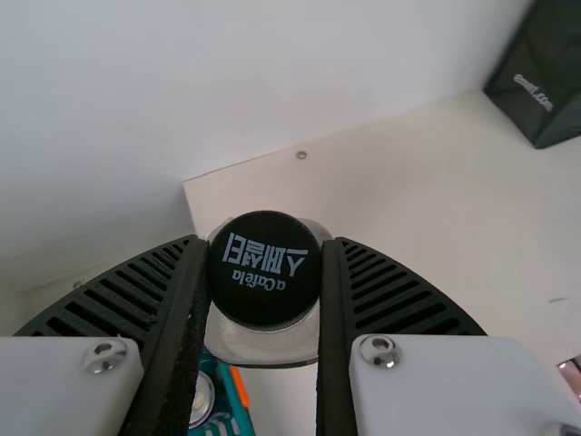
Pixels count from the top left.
> Please report the distance between the lens and the spot at pixel (259, 119). [cm] Return JSON.
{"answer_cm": 43.9}
> Please report the distance between the lens and the spot at pixel (61, 277). [cm] Return JSON.
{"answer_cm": 56.6}
> Please report the distance between the lens and the spot at pixel (489, 99). [cm] Return JSON.
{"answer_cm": 54.2}
> Please report the distance between the lens and the spot at pixel (562, 133). [cm] Return JSON.
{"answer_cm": 48.7}
